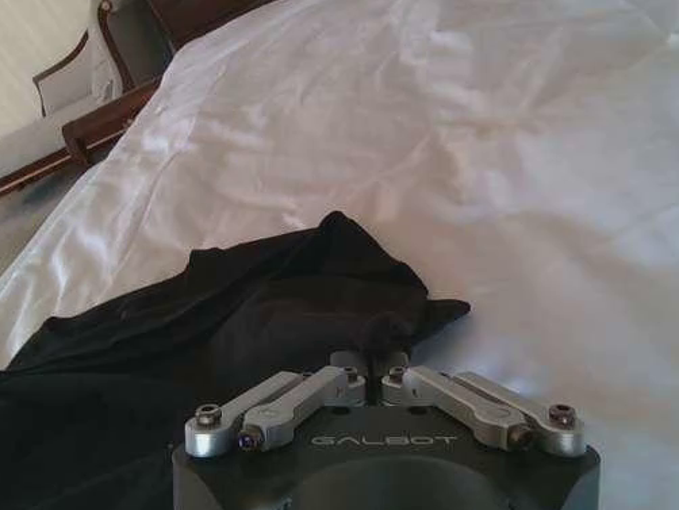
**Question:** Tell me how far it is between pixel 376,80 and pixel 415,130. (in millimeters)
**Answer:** 172 millimeters.

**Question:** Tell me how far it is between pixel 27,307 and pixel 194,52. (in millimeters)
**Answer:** 1068 millimeters.

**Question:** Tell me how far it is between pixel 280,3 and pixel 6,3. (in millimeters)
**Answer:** 2930 millimeters.

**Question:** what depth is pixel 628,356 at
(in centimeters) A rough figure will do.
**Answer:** 28 centimeters.

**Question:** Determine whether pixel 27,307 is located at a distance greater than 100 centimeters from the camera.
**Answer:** No.

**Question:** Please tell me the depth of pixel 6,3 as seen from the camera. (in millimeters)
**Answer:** 3371 millimeters.

